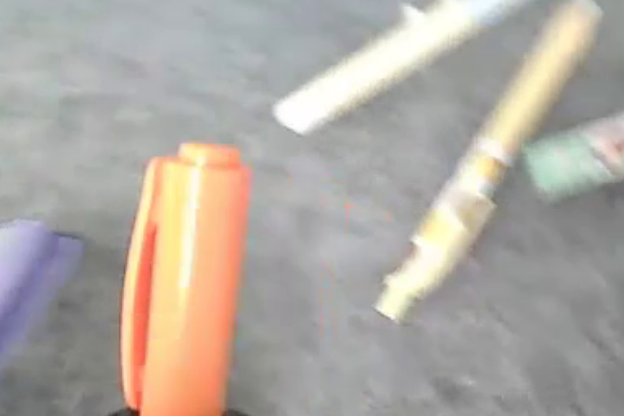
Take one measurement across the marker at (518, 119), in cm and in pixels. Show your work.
True span ≈ 14.6 cm
Opposite edges: (392, 318), (593, 2)
Apparent span = √((593 − 392)² + (318 − 2)²) = 375 px
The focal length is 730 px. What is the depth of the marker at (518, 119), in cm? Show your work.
Distance = focal length × true span ÷ apparent span = 730 × 14.6 ÷ 375 = 28.4 cm
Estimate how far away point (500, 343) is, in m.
0.28
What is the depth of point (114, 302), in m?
0.32
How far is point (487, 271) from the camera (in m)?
0.29
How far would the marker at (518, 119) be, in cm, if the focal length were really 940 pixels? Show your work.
Distance = focal length × true span ÷ apparent span = 940 × 14.6 ÷ 375 = 36.6 cm
